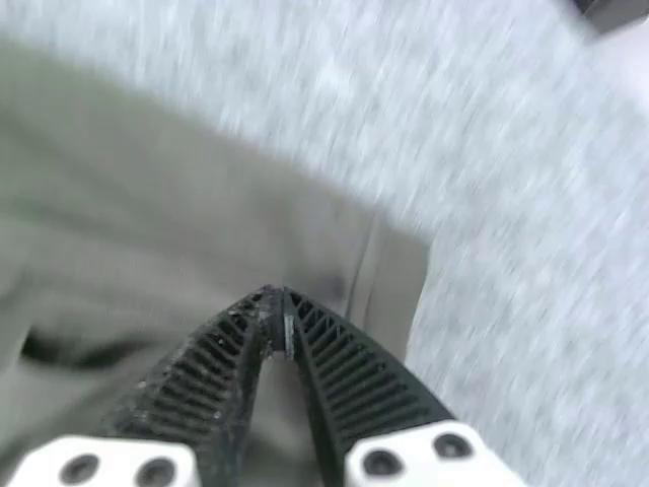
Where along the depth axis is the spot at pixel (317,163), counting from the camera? 17.7 centimetres
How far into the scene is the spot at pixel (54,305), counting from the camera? 13.5 centimetres
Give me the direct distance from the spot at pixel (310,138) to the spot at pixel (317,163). 1.0 centimetres
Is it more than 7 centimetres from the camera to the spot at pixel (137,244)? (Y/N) Y
